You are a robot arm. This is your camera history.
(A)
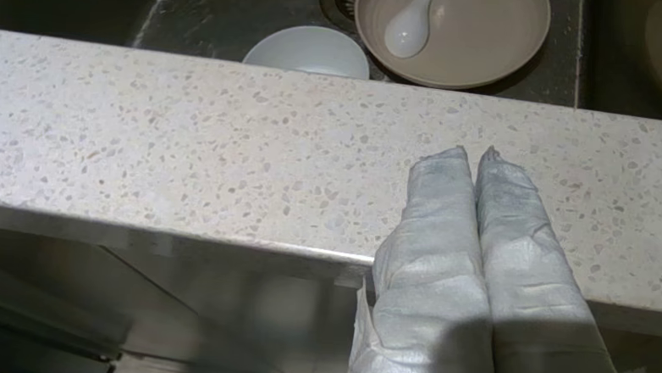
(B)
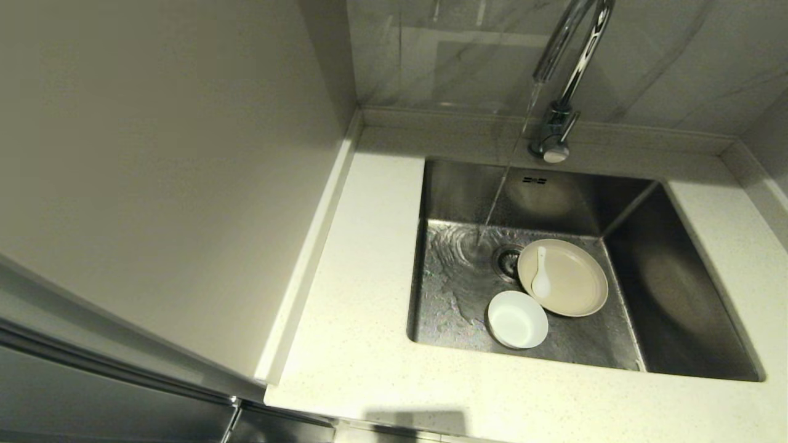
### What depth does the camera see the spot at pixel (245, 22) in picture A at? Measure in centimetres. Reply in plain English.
Relative to the camera, the spot at pixel (245, 22) in picture A sits at a depth of 65.3 cm.

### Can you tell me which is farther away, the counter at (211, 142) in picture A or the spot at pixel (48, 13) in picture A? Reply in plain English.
Measured from the camera, the farther of the counter at (211, 142) in picture A and the spot at pixel (48, 13) in picture A is the spot at pixel (48, 13) in picture A.

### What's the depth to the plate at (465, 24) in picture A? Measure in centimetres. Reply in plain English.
The plate at (465, 24) in picture A appears at a camera distance of 58.6 cm.

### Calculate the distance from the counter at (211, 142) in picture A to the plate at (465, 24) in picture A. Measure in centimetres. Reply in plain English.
The distance of the counter at (211, 142) in picture A from the plate at (465, 24) in picture A is about 38.6 cm.

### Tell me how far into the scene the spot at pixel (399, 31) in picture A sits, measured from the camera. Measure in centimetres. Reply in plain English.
The spot at pixel (399, 31) in picture A is at a depth of 57.3 cm.

